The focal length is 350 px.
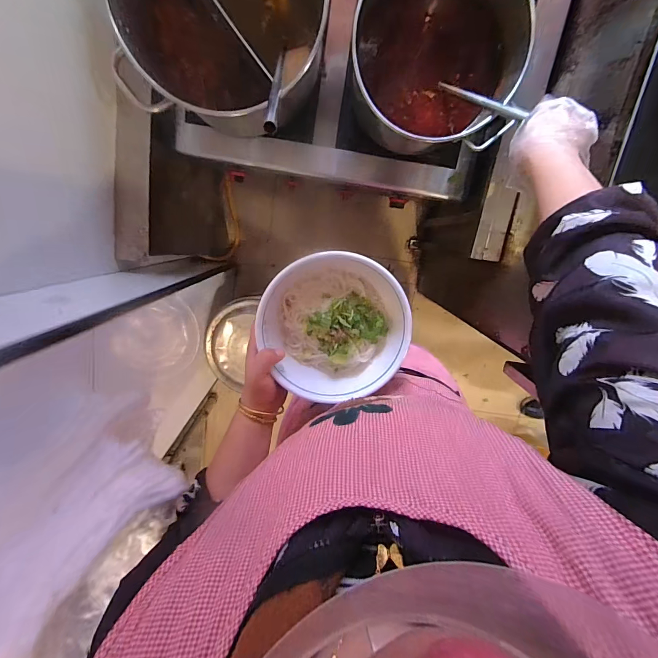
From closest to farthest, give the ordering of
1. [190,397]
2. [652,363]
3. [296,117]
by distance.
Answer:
[652,363] < [296,117] < [190,397]

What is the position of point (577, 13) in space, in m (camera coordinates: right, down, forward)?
(0.434, -0.552, 0.614)

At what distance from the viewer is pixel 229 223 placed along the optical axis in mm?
1254

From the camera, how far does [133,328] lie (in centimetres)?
101.9

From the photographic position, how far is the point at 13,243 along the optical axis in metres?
0.53

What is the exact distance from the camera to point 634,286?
28.7 centimetres

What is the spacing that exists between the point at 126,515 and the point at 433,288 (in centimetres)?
104.4

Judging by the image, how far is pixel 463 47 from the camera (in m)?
0.66

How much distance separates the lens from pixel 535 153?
441 millimetres

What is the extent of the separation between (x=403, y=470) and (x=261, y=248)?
1131 mm

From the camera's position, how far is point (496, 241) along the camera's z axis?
776 mm

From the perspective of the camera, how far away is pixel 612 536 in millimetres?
181

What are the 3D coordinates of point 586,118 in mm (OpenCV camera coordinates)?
(339, -277, 461)

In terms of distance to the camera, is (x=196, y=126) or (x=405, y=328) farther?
(x=196, y=126)

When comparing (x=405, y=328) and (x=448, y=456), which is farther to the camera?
(x=405, y=328)

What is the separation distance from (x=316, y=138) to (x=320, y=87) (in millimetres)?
105

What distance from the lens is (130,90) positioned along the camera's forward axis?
0.61m

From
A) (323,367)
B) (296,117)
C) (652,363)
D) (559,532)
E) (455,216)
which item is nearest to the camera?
(559,532)

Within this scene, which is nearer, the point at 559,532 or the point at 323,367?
the point at 559,532

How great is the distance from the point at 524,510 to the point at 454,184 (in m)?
0.84

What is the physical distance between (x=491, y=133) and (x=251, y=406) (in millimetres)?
629

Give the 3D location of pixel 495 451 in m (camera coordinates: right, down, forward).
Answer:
(0.127, 0.093, 0.268)

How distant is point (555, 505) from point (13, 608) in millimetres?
392
